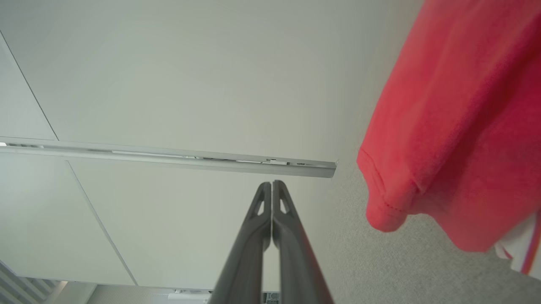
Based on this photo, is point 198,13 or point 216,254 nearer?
point 198,13

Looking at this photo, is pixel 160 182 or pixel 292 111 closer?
pixel 292 111

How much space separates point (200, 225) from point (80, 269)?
2.555 ft

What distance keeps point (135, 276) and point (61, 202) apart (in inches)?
23.06

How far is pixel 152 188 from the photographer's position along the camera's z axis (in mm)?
813

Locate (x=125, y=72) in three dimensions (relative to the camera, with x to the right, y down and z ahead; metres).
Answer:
(-0.419, -0.278, 0.591)

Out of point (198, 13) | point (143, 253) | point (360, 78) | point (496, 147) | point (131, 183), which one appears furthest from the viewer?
point (143, 253)

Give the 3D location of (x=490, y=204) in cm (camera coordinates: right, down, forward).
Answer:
(10.9, 1.8, 9.9)

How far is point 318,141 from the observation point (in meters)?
0.718

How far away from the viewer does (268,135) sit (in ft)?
2.314

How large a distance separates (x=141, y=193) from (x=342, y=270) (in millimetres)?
799

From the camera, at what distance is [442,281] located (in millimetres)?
163

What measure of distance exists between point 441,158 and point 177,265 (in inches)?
49.95

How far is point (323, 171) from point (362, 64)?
0.375 m

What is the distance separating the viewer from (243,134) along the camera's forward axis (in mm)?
704

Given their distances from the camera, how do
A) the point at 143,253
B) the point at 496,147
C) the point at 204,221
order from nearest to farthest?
1. the point at 496,147
2. the point at 204,221
3. the point at 143,253

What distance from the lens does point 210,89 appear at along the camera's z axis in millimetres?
618

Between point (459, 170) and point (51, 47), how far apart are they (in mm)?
905

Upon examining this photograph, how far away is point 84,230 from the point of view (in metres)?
0.917

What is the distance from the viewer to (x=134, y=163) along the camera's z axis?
74.7cm

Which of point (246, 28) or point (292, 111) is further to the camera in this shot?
point (292, 111)

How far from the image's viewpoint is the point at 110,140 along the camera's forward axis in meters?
0.718

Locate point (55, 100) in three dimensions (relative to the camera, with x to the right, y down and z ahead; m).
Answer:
(-0.683, -0.218, 0.635)
